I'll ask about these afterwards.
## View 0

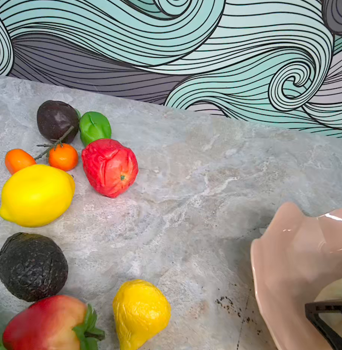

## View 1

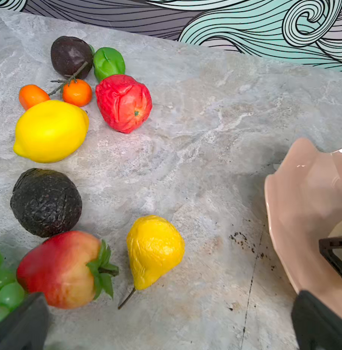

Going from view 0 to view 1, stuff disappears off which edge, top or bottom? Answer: top
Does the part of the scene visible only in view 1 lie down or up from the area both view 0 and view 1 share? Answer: down
